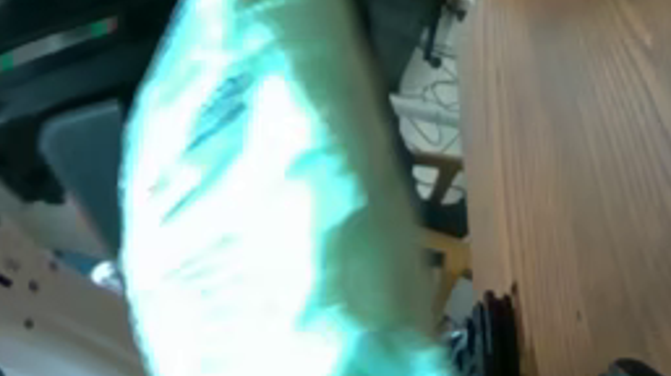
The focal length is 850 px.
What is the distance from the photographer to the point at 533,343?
569mm

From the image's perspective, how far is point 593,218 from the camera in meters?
0.529

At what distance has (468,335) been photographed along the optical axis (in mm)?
625

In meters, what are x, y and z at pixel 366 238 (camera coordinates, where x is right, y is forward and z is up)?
(0.004, 0.110, -0.006)

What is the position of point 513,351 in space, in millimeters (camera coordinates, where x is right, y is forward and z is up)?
(119, 589, -108)

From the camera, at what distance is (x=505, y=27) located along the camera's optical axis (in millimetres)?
785

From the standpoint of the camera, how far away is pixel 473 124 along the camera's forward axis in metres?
0.800

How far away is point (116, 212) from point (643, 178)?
0.380 meters

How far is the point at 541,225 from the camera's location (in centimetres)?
60.3

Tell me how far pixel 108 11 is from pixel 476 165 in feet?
2.004

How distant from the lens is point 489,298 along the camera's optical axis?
2.025ft

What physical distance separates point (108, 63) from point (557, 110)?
491 mm

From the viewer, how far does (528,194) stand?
0.636m

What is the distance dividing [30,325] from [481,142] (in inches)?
18.20

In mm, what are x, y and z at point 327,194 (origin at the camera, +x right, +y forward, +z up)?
(-1, 109, -1)

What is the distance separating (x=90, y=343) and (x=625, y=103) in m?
0.342

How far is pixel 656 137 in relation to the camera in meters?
0.484
